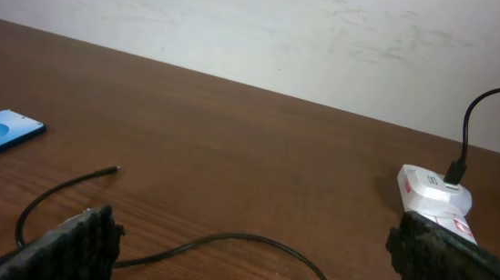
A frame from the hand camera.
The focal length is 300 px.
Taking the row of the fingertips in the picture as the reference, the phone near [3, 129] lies above it.
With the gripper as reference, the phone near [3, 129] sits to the left.
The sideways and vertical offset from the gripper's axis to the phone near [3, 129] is 12.7 inches left and 3.9 inches down.
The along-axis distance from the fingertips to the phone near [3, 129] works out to 10.0 inches.
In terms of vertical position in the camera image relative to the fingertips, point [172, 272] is further down.
